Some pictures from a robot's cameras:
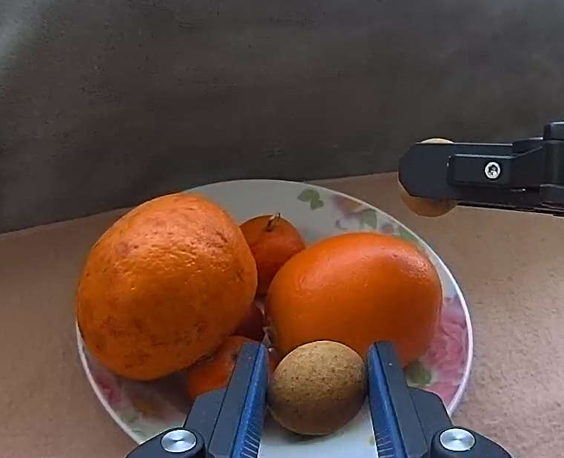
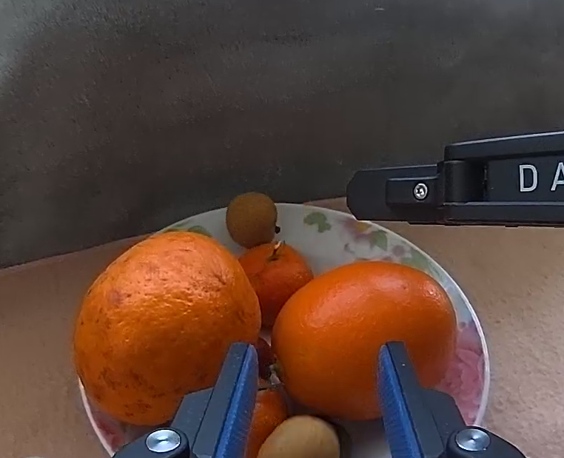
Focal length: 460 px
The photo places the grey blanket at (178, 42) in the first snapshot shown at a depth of 20.1 cm.
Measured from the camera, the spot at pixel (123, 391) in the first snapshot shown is 15.8 cm away.
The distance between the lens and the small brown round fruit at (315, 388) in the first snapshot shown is 10.9 cm.
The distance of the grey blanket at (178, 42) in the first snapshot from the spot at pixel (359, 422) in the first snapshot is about 18.8 cm.
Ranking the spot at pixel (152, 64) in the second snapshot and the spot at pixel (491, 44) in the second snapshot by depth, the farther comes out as the spot at pixel (491, 44) in the second snapshot.
